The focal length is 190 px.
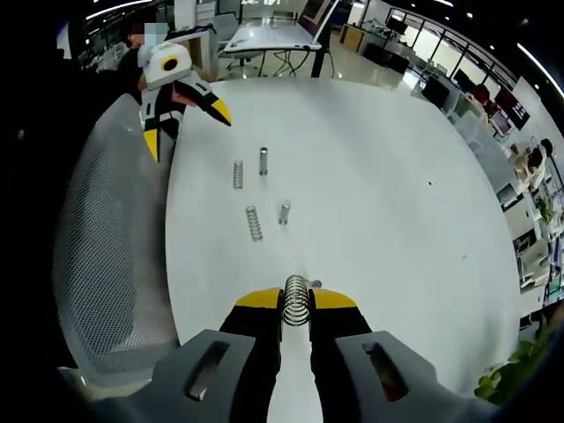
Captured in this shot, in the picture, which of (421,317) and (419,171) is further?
(419,171)

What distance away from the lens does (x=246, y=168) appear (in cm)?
32.7

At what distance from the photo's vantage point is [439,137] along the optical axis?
51.8 cm

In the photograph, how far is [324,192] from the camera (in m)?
0.322

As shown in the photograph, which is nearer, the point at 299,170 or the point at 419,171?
the point at 299,170

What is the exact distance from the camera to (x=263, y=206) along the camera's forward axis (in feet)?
0.969

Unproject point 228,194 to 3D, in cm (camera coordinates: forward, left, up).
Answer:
(29.8, 10.1, 2.4)

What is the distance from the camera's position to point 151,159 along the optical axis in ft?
0.913

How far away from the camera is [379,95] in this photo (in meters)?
0.565

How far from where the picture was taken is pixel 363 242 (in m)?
0.287

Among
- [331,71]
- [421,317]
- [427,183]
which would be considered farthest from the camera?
[331,71]

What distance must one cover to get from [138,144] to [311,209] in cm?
34.0

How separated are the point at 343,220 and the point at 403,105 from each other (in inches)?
25.16

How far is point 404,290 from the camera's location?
255 mm

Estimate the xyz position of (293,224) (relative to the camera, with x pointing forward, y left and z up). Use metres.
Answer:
(0.288, -0.007, -0.024)

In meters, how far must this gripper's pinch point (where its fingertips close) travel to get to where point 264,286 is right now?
0.129

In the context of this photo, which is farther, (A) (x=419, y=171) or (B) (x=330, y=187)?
(A) (x=419, y=171)

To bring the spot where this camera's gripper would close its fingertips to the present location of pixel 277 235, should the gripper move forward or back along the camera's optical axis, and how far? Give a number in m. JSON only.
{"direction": "forward", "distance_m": 0.151}

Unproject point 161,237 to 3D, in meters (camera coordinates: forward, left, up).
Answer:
(0.272, 0.225, -0.051)

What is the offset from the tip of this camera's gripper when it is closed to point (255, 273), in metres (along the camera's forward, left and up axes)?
(0.121, 0.052, -0.029)

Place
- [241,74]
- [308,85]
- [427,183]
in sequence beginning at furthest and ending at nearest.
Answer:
[241,74] > [308,85] > [427,183]

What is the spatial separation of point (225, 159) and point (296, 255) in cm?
21.7

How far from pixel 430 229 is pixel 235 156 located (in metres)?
0.433

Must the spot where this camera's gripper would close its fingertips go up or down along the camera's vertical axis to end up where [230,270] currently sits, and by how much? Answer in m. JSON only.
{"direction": "down", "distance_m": 0.025}

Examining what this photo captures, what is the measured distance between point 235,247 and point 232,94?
1.413ft

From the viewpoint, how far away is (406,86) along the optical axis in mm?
2901

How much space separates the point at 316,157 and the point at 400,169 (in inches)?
8.37
